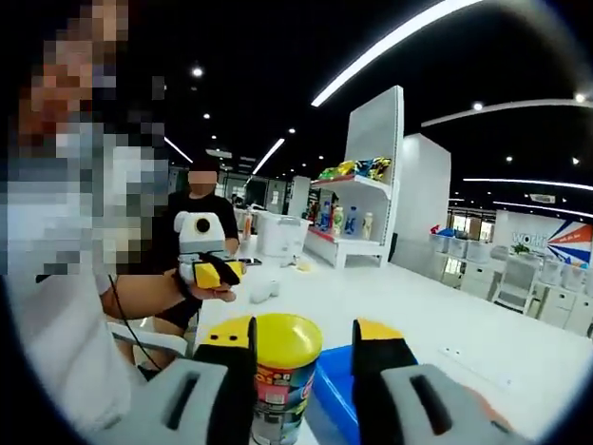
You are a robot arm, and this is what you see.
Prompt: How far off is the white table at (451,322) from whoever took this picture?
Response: 18.6 inches

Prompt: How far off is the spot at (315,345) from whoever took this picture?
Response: 5.5 inches

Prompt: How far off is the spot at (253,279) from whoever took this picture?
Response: 30.6 inches

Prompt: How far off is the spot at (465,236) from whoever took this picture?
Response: 74.9 inches

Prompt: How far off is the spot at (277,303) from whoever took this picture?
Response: 23.8 inches

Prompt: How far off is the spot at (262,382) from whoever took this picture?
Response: 4.6 inches

